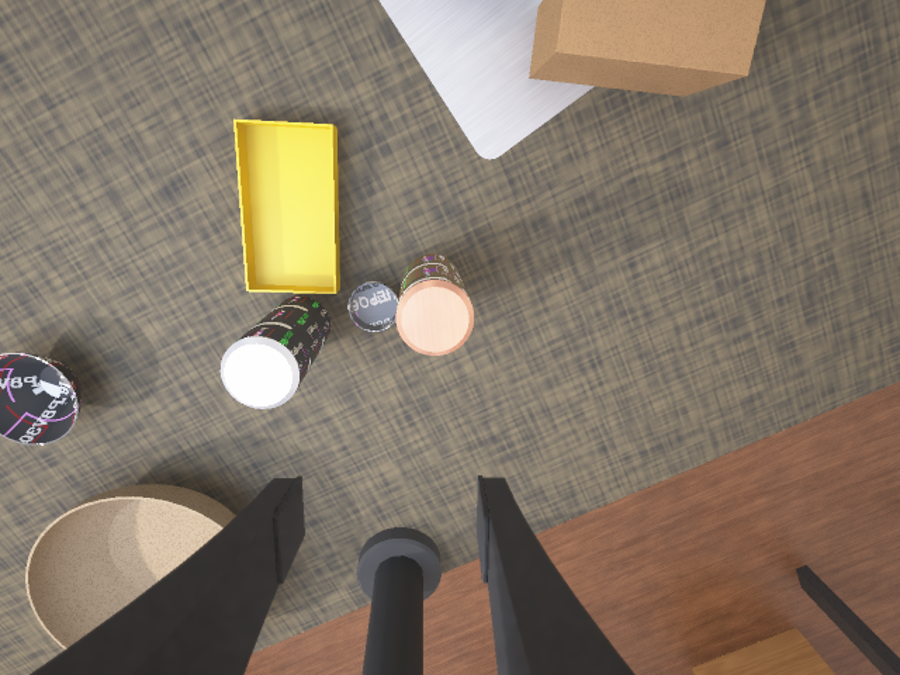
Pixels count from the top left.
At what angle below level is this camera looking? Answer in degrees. 73 deg
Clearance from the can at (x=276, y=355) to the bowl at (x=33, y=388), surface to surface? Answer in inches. 6.5 inches
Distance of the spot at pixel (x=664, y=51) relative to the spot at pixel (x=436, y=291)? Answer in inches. 8.7 inches
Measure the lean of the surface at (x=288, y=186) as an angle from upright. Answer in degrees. 90 deg
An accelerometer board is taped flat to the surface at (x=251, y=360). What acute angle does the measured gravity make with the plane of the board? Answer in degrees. 90 deg
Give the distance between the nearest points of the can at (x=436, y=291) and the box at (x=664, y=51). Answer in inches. 6.4 inches
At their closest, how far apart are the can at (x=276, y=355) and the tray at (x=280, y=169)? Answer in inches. 0.3 inches
